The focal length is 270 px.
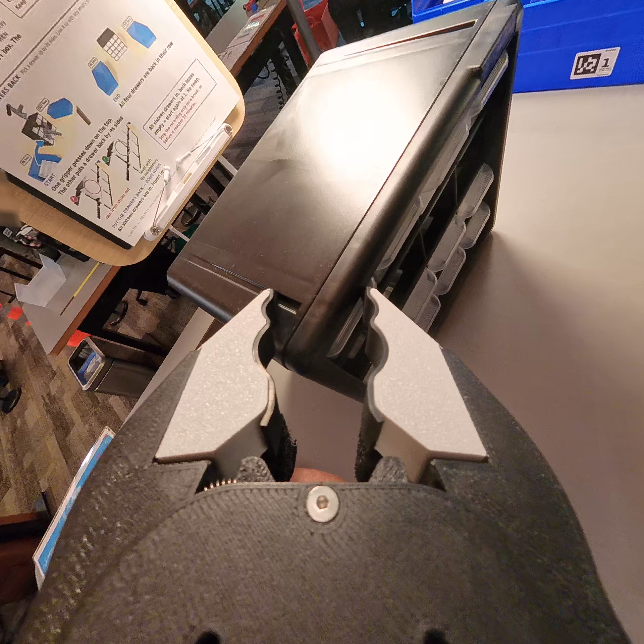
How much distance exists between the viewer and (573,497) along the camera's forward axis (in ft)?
0.720

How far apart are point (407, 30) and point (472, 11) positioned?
0.145ft

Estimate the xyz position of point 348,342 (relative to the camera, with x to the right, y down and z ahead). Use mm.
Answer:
(17, 14, 176)

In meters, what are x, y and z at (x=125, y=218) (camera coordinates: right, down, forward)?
(-0.270, -0.142, 0.370)

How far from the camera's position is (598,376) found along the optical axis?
0.791 feet

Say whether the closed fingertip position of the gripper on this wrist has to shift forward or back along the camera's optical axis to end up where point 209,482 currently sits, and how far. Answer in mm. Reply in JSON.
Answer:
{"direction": "back", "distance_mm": 93}

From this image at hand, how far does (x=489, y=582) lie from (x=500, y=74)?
26.0 cm

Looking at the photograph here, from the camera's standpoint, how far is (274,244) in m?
0.169

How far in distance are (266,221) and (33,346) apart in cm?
426.8

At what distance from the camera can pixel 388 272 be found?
0.192 m

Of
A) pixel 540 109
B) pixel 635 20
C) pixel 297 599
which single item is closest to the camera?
pixel 297 599

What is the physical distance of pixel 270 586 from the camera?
4.1 centimetres

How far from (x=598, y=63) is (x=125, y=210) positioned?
627mm

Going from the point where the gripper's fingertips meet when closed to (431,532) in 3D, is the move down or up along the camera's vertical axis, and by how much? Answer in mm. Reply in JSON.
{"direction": "down", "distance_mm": 52}

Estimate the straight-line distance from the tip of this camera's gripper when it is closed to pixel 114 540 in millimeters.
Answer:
123

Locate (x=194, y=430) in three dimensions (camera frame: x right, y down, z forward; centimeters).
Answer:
(-3.2, 2.7, 6.8)

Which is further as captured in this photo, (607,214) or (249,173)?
(607,214)

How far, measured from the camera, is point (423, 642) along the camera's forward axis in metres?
0.037

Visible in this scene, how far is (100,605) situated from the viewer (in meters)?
0.040

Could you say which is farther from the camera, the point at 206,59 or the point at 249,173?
the point at 206,59

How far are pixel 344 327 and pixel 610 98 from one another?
0.485m

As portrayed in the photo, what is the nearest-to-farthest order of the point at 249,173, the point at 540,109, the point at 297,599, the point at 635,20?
the point at 297,599 < the point at 249,173 < the point at 635,20 < the point at 540,109

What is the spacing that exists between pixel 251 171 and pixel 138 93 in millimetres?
278

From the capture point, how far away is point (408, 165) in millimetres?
149

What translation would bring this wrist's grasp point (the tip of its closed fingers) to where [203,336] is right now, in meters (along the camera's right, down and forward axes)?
(-0.217, 0.042, 0.343)

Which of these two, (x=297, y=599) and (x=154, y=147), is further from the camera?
(x=154, y=147)

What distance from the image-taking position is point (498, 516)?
2.05 inches
